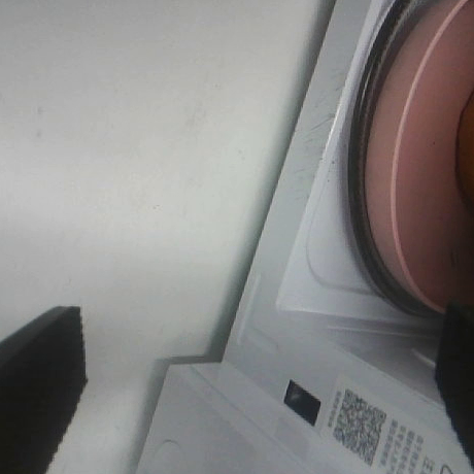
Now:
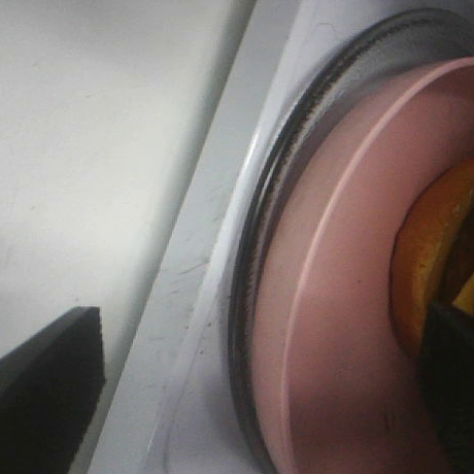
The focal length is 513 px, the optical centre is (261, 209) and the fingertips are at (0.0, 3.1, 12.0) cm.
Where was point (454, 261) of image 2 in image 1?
out of view
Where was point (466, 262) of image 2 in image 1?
out of view
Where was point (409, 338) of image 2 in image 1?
[470, 184]
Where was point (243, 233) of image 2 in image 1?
[356, 98]
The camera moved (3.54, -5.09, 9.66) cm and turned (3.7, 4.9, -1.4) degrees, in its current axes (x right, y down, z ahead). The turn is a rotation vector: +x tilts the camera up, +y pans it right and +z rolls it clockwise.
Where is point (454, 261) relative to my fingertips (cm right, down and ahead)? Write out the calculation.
Same point in image 1: out of view, so can't triangulate
Depth by eye ≈ 22.4 cm
Right of the camera = (x - centre x) * depth / focal length = (454 - 261) * 22.4 / 513 = 8.4 cm
Down from the camera = (y - centre y) * depth / focal length = (261 - 209) * 22.4 / 513 = 2.3 cm
From the fingertips = (right, down, depth) - fingertips = (8.4, 2.3, 22.4) - (0.0, 3.1, 12.0) = (8.4, -0.8, 10.4) cm
Would closing now pinch that exact spot? no
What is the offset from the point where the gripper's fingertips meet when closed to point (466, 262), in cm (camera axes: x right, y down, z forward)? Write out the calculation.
Same point in image 1: out of view, so can't triangulate
Depth by eye ≈ 22.0 cm
Right of the camera = (x - centre x) * depth / focal length = (466 - 261) * 22.0 / 513 = 8.8 cm
Down from the camera = (y - centre y) * depth / focal length = (262 - 209) * 22.0 / 513 = 2.3 cm
From the fingertips = (right, down, depth) - fingertips = (8.8, 2.3, 22.0) - (0.0, 3.1, 12.0) = (8.8, -0.8, 10.0) cm
Would closing now pinch that exact spot? no
